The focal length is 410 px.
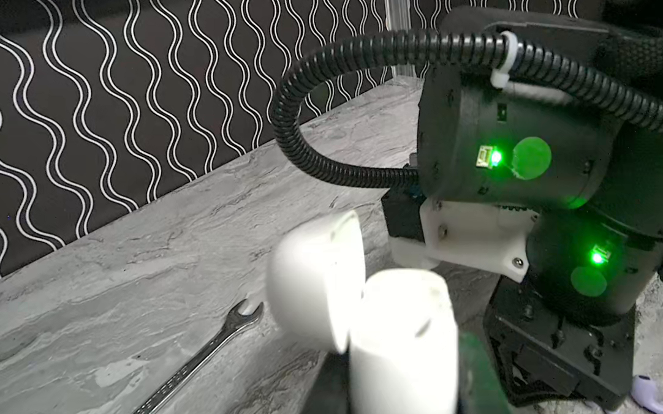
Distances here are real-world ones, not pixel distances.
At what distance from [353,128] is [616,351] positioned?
0.521 meters

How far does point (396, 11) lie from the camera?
82.8cm

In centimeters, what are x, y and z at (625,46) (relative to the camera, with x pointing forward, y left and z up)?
(11.4, -9.6, 4.8)

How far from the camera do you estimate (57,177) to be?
1.804ft

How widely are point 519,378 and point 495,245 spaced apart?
0.204 feet

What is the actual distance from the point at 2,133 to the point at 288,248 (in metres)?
0.544

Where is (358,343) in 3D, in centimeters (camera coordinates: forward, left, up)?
(7.7, -0.5, -2.2)

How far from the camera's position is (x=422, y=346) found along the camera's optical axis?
7.5 centimetres

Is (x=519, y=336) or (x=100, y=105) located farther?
(x=100, y=105)

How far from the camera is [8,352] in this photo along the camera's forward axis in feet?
1.365

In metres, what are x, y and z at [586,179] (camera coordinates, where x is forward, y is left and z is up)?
(0.132, -0.090, 0.008)

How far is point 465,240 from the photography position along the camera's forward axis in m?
0.226

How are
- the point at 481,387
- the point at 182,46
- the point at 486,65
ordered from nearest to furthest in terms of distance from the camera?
the point at 481,387 < the point at 486,65 < the point at 182,46

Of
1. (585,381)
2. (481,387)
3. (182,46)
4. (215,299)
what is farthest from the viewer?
(182,46)

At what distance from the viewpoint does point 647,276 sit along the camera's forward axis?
166 millimetres

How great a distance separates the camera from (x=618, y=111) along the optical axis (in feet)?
0.386

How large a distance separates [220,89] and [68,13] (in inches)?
7.77

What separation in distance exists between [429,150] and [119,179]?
536mm

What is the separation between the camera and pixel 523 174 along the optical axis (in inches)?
5.18

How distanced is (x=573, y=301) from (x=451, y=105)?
0.117 metres

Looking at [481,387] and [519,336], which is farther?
[519,336]

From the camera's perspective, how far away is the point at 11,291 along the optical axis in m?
0.483

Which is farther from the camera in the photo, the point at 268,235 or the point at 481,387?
the point at 268,235
